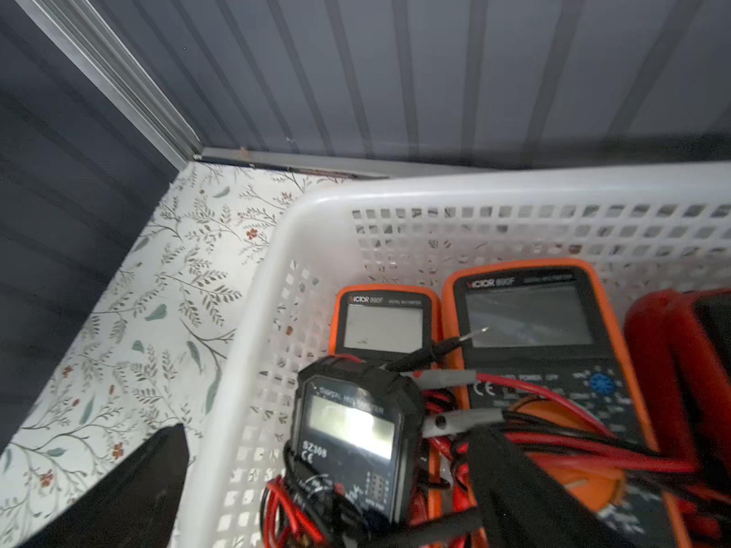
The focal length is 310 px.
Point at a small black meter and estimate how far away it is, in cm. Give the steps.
Position in the image: (360, 412)
Edges: (292, 433), (416, 453)
Span in the image = √((416 - 292)² + (453 - 433)²) = 126 px
Physical span ≈ 6.3 cm
Distance from the camera = focal length × physical span / span in the image = 310 × 6.3 / 126 = 15.5 cm
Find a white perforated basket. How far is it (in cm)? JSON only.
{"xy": [683, 227], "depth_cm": 17.3}
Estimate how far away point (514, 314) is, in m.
0.166
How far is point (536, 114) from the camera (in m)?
0.260
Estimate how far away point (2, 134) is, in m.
0.326
